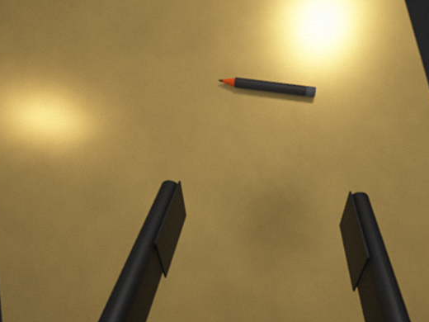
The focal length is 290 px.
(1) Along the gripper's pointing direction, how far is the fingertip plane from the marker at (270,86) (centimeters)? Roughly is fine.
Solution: 19 cm
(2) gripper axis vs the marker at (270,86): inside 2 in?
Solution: yes
